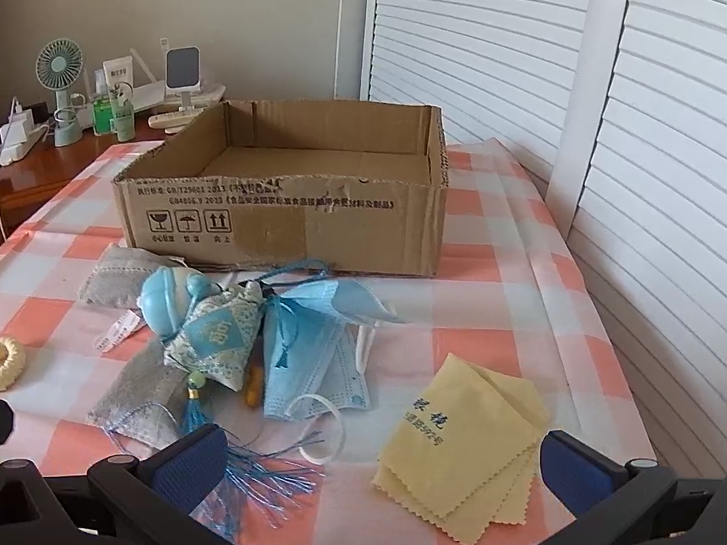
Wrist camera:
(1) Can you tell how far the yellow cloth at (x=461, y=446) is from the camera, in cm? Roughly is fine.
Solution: 24
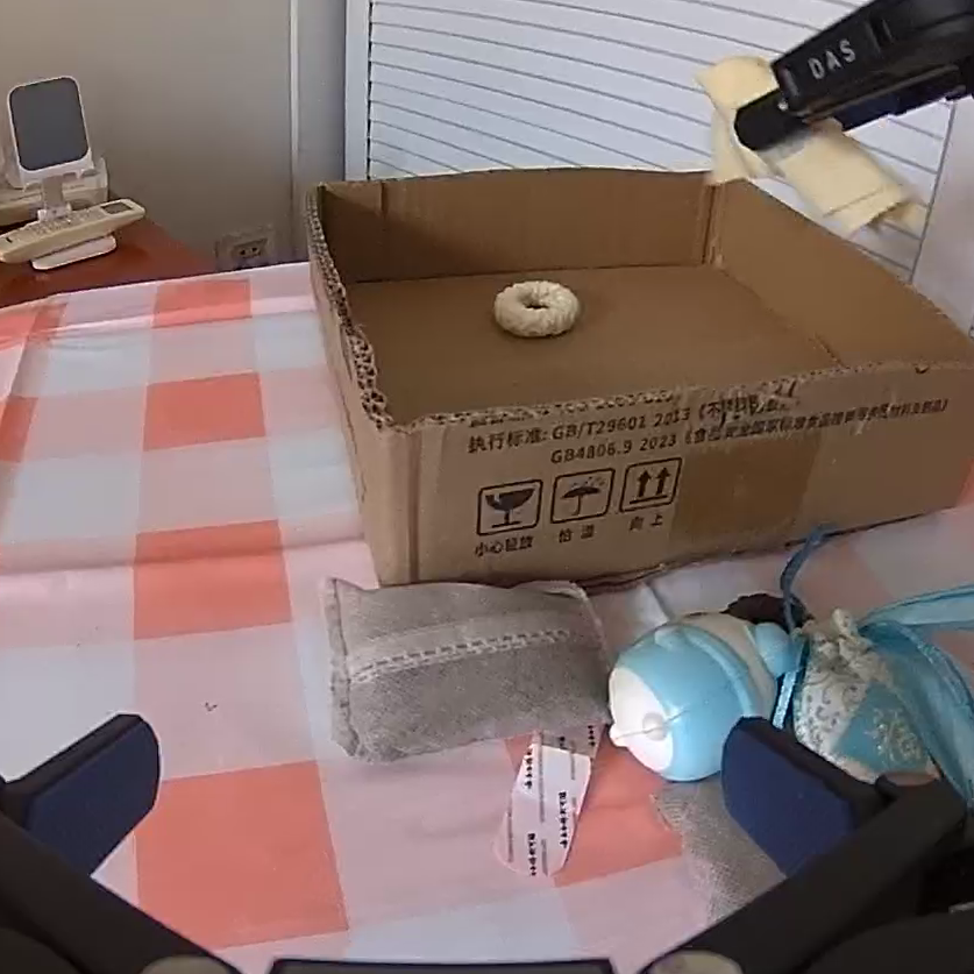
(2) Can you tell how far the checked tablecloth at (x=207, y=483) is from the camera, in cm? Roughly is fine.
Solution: 34
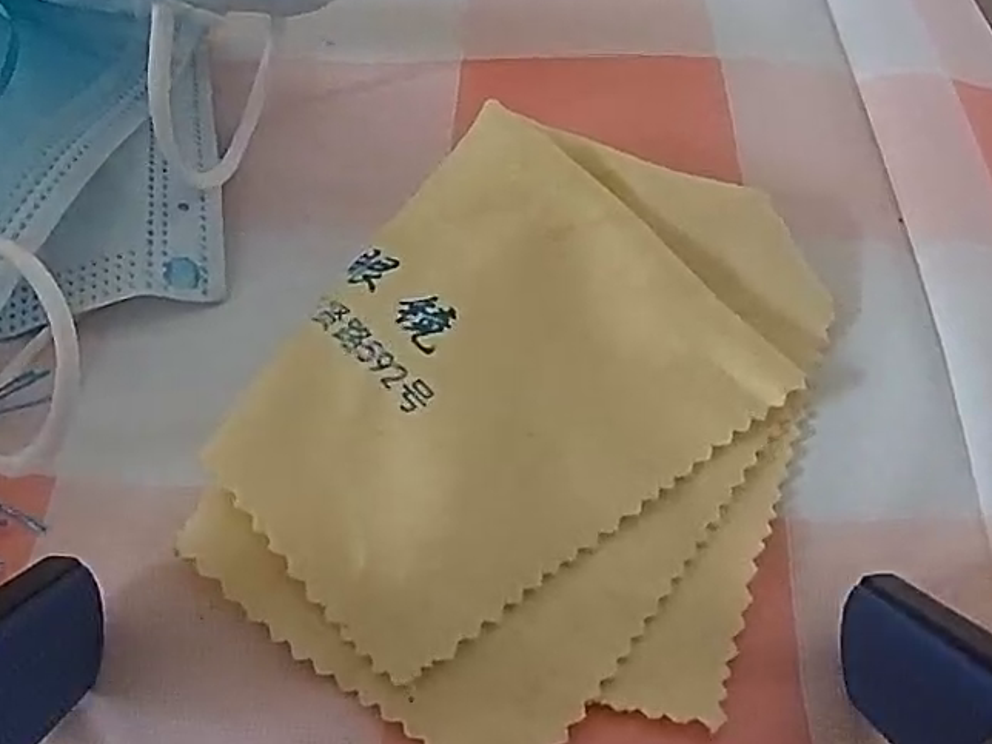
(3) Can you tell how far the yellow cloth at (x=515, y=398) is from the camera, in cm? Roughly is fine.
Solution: 16
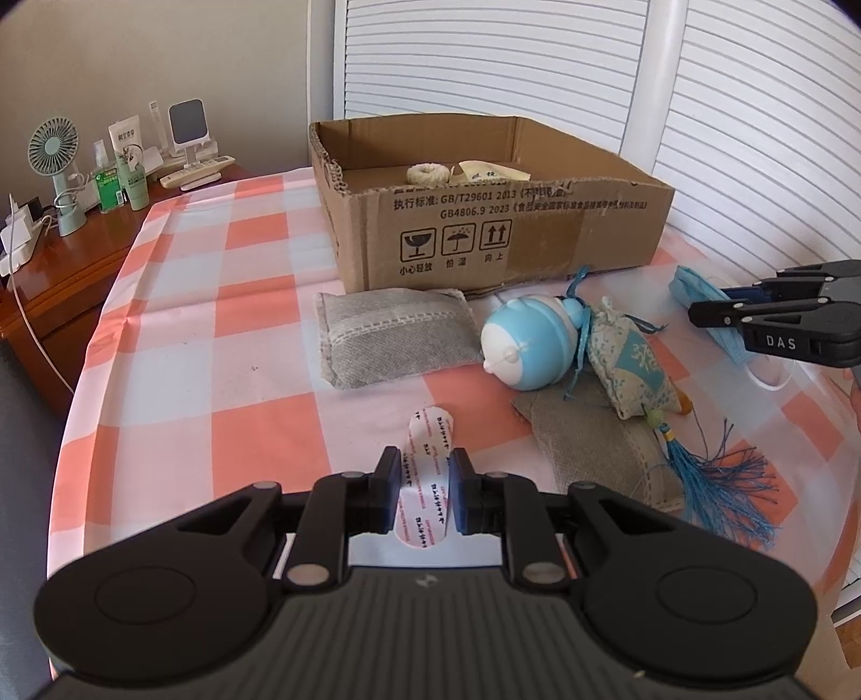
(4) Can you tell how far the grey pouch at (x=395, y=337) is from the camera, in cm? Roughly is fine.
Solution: 20
